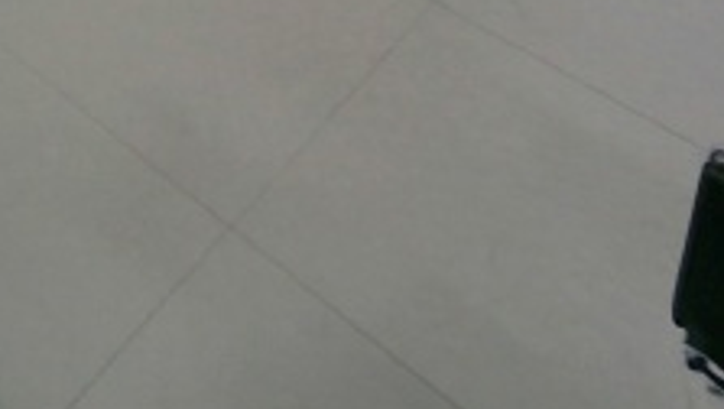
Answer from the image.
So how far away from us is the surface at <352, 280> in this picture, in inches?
about 7.0 in

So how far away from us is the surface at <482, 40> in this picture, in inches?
about 8.1 in

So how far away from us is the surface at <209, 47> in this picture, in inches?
about 8.0 in

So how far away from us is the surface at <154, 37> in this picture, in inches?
about 8.1 in

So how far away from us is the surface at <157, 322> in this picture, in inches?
about 6.7 in

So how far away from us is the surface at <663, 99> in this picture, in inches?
about 7.9 in

